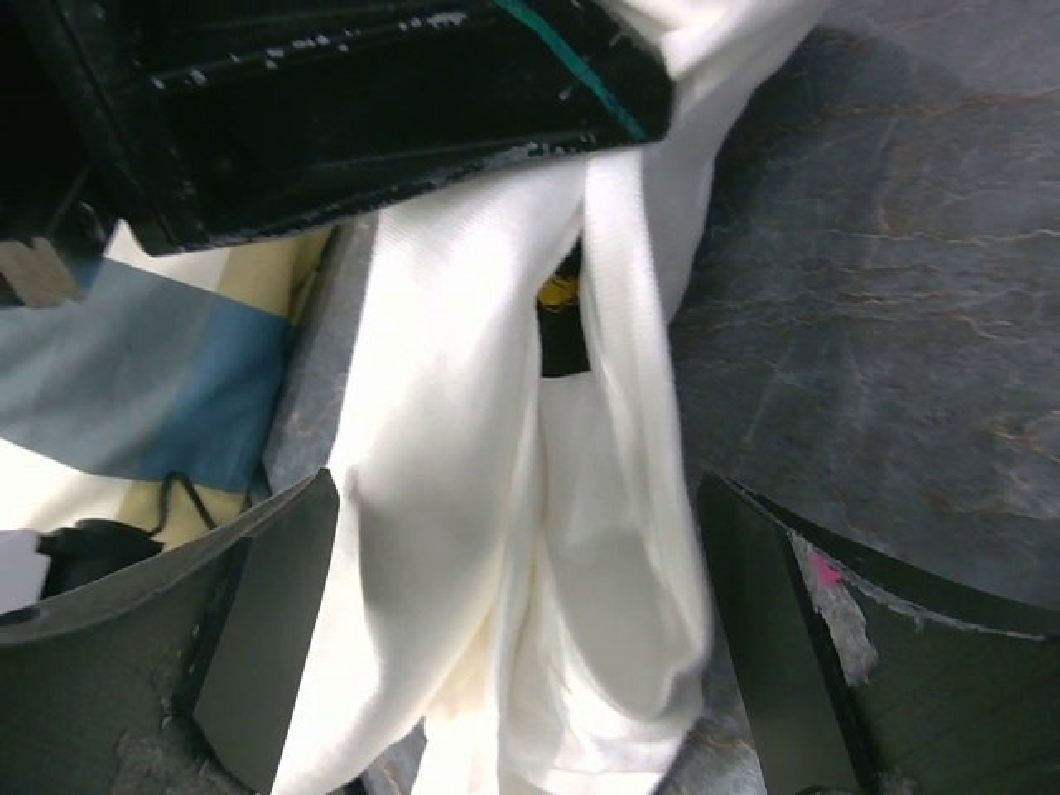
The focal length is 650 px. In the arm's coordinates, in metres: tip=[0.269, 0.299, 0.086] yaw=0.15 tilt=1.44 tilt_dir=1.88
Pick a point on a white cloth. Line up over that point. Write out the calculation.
White cloth: pixel (517, 588)
Going straight down, the gripper lands at: (518, 489)
Gap right in the picture ≈ -0.009 m
Gap up in the picture ≈ -0.021 m
Picture right, in the arm's axes = (cos(yaw), sin(yaw)) = (cos(0.15), sin(0.15)) = (0.989, 0.149)
Picture up, in the arm's axes = (-sin(yaw), cos(yaw)) = (-0.149, 0.989)
Move = gap right × picture right + gap up × picture up = -0.009 × (0.989, 0.149) + (-0.021) × (-0.149, 0.989) = (-0.006, -0.022) m
Target = tip + move = (0.269, 0.299) + (-0.006, -0.022) = (0.263, 0.277) m
Length of the move = √((-0.006)² + (-0.022)²) = 0.023 m
Lined up already (within 0.02 m)? 0.023 ≥ 0.02, so no
